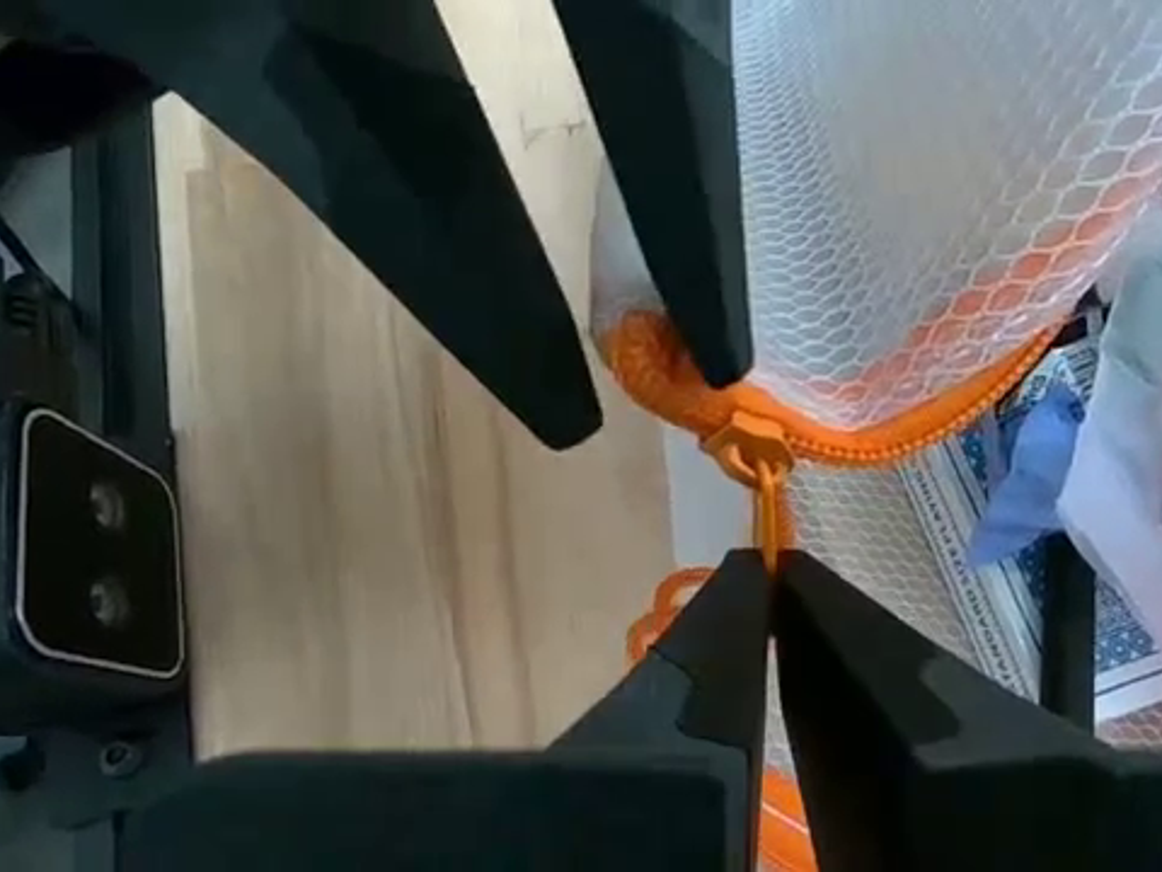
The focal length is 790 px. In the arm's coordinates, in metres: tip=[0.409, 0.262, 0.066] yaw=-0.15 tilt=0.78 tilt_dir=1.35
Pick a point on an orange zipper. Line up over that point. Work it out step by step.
Orange zipper: at (887, 434)
Where the gripper would land: (716, 655)
Gap right in the picture ≈ 0.014 m
Gap up in the picture ≈ 0.014 m
Picture right, in the arm's axes = (cos(yaw), sin(yaw)) = (cos(-0.15), sin(-0.15)) = (0.989, -0.149)
Picture up, in the arm's axes = (-sin(yaw), cos(yaw)) = (0.149, 0.989)
Move = gap right * picture right + gap up * picture up = 0.014 * (0.989, -0.149) + 0.014 * (0.149, 0.989) = (0.016, 0.012) m
Target = tip + move = (0.409, 0.262) + (0.016, 0.012) = (0.425, 0.274) m
Length of the move = sqrt(0.016^2 + 0.012^2) = 0.02000 m
Lined up before the move (within 0.02 m)? 0.02000 >= 0.02, so no
